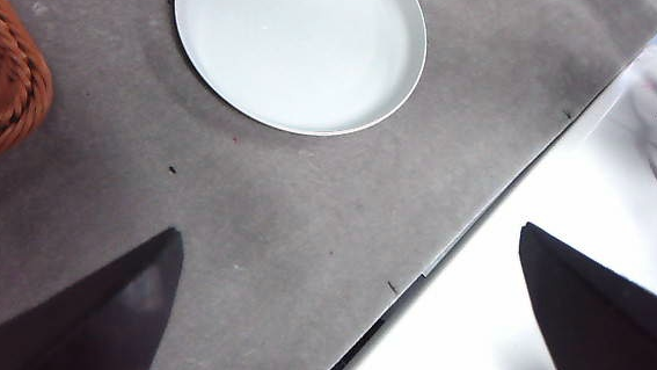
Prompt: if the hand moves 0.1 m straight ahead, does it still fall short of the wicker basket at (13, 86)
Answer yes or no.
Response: Yes.

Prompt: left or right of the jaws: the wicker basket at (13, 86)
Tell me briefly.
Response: Left, I think.

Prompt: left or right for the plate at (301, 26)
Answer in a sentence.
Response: It's left for the plate at (301, 26).

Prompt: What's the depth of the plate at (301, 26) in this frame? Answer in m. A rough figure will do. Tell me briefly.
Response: Roughly 0.39 m.

